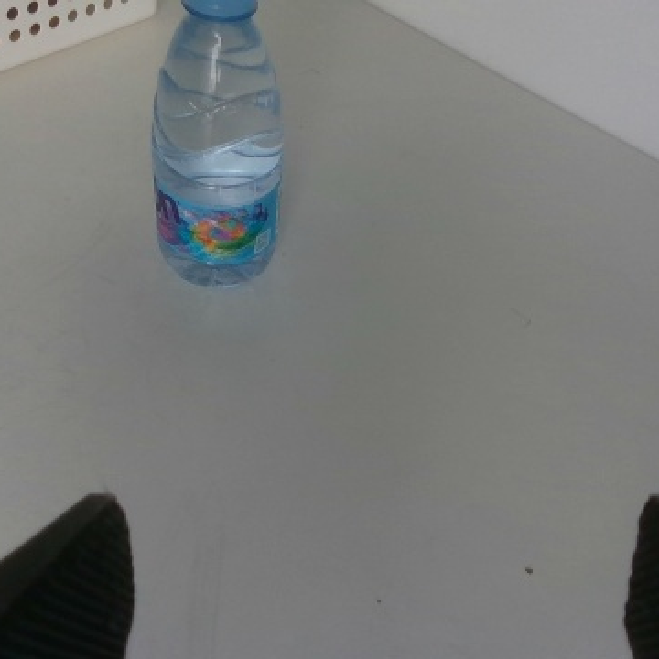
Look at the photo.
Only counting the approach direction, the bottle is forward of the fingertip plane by 0.293 m.
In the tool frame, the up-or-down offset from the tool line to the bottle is 0.037 m up.
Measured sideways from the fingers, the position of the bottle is 0.065 m left.
